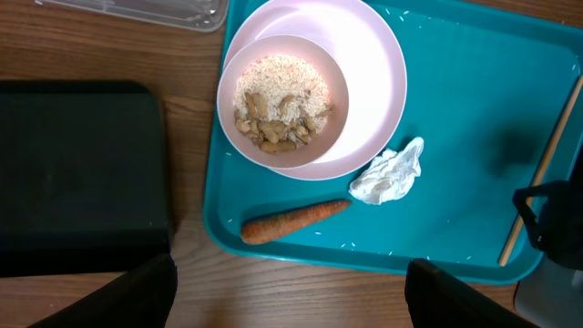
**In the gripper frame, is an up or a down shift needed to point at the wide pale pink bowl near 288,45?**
Shift up.

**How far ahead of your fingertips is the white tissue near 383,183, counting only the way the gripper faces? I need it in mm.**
Approx. 208 mm.

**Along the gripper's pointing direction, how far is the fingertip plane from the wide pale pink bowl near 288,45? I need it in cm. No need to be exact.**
Approximately 22 cm.

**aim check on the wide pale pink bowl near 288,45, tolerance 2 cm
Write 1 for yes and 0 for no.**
0

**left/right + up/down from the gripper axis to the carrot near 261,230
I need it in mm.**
Go 33 mm left and 132 mm down.

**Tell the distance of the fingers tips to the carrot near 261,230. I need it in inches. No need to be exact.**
Around 9 in to the carrot near 261,230.

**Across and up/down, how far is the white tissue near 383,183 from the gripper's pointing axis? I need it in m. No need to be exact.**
You'd move 0.10 m right and 0.09 m down.

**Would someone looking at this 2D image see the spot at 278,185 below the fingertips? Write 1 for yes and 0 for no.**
0.

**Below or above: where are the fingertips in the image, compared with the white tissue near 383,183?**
The fingertips appear below the white tissue near 383,183 in the image.

